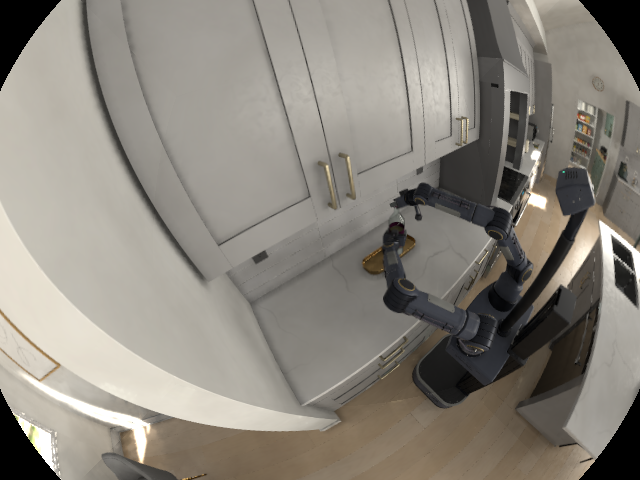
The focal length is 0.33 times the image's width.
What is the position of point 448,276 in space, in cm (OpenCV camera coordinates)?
(65.8, 18.7, 94.2)

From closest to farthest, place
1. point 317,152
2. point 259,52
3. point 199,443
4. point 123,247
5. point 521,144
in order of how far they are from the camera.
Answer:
point 123,247 < point 259,52 < point 317,152 < point 199,443 < point 521,144

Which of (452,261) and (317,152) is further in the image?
(452,261)

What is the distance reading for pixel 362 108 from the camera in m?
0.556

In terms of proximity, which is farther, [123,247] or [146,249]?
[146,249]

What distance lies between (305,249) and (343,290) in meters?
0.296

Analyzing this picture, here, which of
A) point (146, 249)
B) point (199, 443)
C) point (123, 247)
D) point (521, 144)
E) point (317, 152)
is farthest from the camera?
point (521, 144)

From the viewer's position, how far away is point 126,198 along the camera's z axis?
0.288 m

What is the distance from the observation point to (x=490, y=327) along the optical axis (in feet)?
1.592

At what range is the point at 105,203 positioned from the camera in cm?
21.0

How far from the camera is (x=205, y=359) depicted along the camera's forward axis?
31.0 centimetres

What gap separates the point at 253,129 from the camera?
1.455 feet

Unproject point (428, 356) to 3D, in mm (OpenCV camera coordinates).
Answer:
(777, 835, 1229)

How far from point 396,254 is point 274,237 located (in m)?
0.491

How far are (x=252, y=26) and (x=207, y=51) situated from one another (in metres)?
0.122

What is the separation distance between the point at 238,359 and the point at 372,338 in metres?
0.573

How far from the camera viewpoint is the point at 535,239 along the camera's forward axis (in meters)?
1.853

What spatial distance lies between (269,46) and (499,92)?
4.222 feet

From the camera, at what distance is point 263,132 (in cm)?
46.0

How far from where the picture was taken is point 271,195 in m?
0.555

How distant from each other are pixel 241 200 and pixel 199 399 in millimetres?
459

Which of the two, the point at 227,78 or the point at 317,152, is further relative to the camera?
the point at 317,152

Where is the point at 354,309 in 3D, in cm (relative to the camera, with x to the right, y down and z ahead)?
(16.1, 32.5, 95.1)
